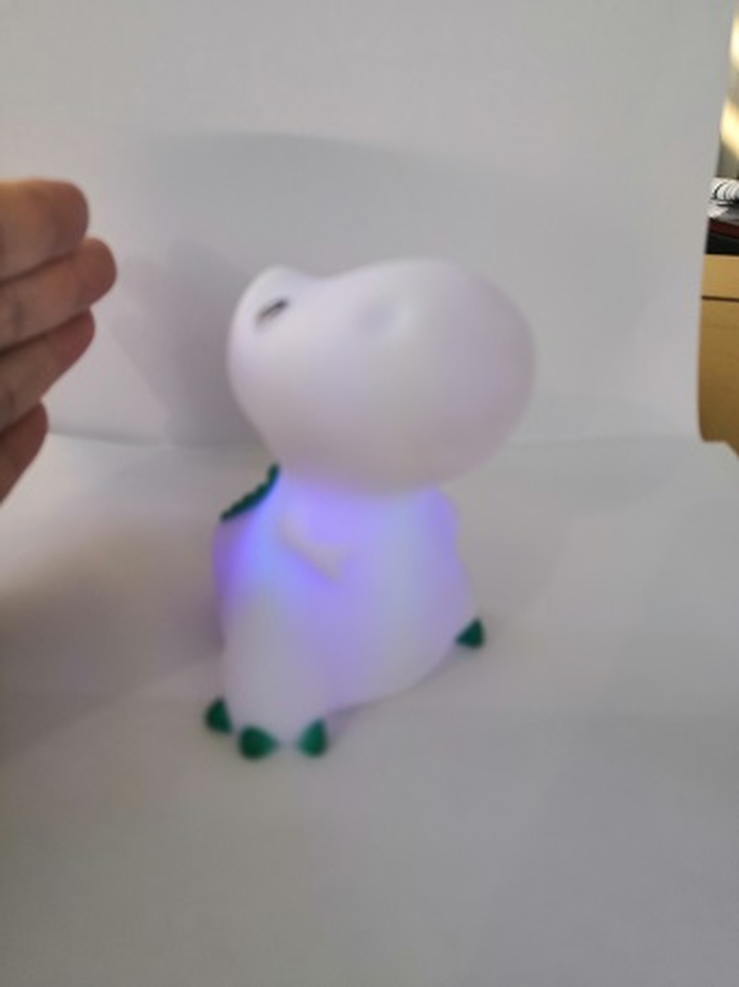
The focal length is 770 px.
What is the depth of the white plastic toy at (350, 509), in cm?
24.0
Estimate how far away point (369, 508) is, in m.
0.189
